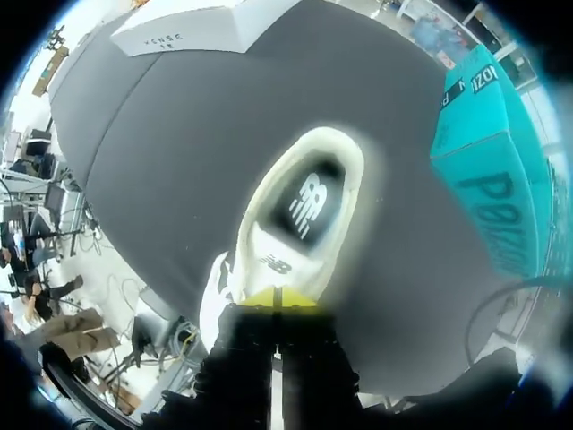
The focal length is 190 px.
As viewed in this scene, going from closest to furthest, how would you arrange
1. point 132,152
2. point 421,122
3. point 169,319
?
point 421,122
point 132,152
point 169,319

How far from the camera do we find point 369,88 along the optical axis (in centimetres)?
21.2

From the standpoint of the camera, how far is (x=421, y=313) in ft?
0.724

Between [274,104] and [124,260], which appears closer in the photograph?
[274,104]

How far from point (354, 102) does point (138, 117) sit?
0.357 metres

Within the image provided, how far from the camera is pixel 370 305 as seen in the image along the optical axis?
22.4 cm

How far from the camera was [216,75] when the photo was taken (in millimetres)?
221

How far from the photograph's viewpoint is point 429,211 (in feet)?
0.706

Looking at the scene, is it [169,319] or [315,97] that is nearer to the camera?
[315,97]

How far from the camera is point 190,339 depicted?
0.772m

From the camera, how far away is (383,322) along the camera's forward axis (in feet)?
0.735

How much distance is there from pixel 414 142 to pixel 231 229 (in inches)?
11.30

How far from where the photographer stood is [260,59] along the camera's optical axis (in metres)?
0.217

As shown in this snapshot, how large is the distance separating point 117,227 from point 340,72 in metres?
0.443

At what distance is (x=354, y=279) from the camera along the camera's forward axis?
224 mm

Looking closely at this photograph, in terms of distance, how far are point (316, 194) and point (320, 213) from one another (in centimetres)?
1.7

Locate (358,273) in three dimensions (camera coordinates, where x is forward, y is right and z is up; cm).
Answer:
(22.3, 10.1, -7.3)

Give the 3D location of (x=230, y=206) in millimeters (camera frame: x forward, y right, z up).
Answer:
(227, -62, 13)

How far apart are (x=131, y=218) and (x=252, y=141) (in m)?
0.228

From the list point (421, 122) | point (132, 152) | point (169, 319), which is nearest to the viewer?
point (421, 122)

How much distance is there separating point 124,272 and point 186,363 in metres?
0.877

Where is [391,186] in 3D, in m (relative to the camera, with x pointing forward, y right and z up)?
(0.217, 0.147, 0.040)

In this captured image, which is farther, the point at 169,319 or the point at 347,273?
the point at 169,319
